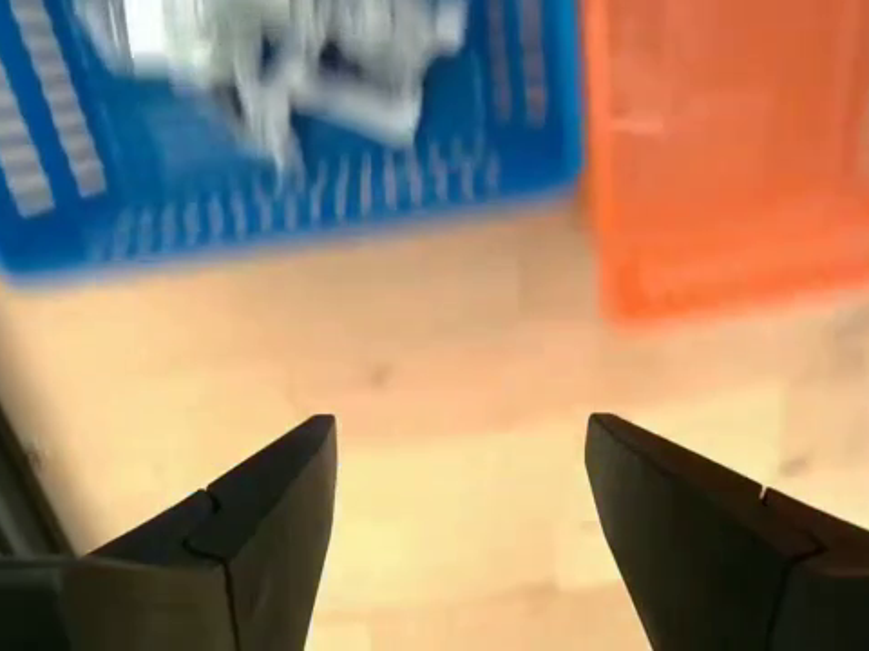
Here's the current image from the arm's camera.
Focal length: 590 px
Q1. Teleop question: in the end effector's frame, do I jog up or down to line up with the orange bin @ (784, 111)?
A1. up

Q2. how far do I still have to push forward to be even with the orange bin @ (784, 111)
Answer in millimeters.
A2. 105 mm

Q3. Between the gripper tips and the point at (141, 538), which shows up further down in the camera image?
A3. the point at (141, 538)

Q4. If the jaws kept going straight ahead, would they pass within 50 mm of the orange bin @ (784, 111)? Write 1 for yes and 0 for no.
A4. 0

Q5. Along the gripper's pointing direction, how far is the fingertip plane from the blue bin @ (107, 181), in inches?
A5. 3.7 in

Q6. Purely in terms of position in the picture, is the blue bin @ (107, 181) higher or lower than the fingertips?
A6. higher

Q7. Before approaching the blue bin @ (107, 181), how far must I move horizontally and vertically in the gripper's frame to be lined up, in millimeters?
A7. left by 106 mm, up by 37 mm

